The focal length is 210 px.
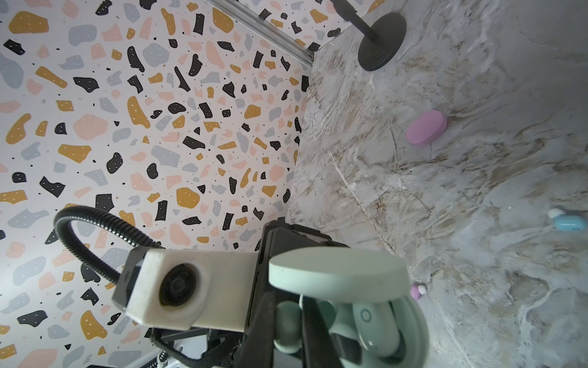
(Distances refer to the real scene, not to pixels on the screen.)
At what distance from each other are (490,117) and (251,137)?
0.58 m

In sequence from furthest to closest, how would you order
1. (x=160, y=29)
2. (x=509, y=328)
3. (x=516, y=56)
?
1. (x=160, y=29)
2. (x=516, y=56)
3. (x=509, y=328)

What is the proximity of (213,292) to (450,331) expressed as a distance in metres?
0.35

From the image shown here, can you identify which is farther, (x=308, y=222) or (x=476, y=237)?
(x=308, y=222)

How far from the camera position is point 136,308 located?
0.307ft

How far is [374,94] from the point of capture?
48.7cm

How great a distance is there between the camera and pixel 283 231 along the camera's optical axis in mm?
146

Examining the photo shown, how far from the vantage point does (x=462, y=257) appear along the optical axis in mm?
304

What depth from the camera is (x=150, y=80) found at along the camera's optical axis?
53.6 cm

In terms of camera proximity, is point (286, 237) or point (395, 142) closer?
point (286, 237)

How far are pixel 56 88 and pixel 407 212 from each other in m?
0.77

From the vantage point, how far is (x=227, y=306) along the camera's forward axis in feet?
0.44

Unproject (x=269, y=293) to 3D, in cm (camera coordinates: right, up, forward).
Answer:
(-1.1, -4.4, 9.0)

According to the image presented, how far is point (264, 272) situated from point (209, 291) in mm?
36

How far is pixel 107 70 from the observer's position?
1.608ft

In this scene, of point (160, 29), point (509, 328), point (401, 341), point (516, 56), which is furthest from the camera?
point (160, 29)

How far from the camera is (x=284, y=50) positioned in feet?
2.40

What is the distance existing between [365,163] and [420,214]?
15.5 centimetres

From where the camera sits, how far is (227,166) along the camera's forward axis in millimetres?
655

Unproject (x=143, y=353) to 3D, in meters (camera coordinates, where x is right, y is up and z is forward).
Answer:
(-0.409, -0.427, 0.557)

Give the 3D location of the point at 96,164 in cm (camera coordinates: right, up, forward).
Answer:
(-47.7, 4.3, 49.1)

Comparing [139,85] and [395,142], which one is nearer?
[395,142]

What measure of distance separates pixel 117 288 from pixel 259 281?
8.1 centimetres
